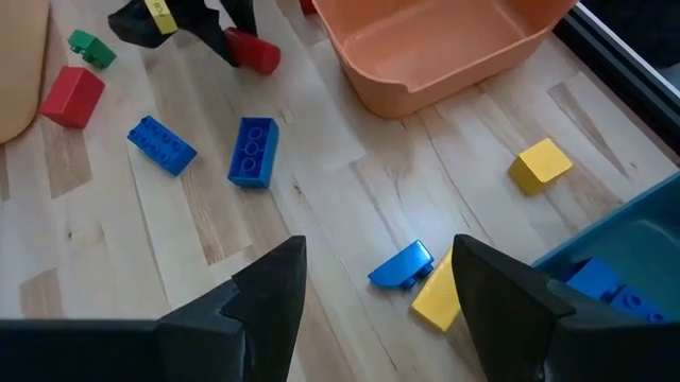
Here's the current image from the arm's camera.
Longest side of the red block at (69, 104) — how long in cm?
Answer:
6.6 centimeters
Judging by the image, how wide do you think the blue block at (162, 144) is in cm?
Answer:
3.2 centimeters
Which of the yellow cube at (542, 163) and the blue block at (162, 144) is the camera farther from?
Answer:
the blue block
